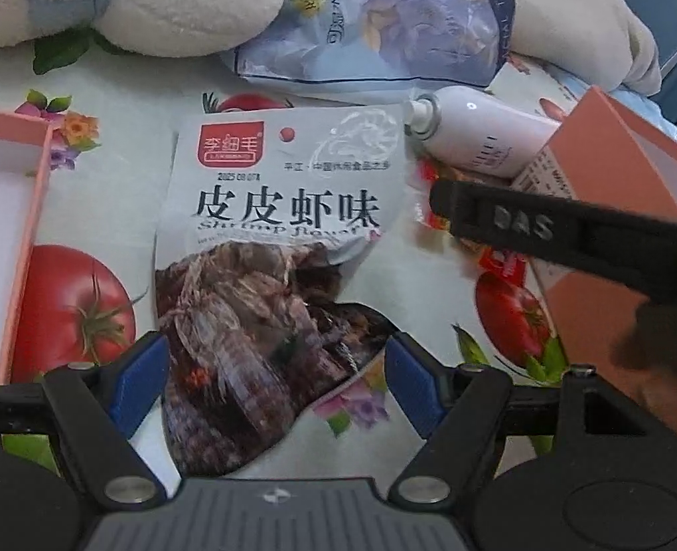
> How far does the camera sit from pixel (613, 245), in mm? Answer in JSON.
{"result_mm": 124}
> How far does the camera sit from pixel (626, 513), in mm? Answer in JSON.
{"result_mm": 53}
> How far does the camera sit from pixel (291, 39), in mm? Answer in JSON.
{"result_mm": 291}
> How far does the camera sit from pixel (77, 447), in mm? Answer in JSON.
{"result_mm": 67}
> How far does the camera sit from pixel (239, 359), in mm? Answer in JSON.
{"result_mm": 167}
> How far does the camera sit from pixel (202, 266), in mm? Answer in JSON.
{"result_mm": 187}
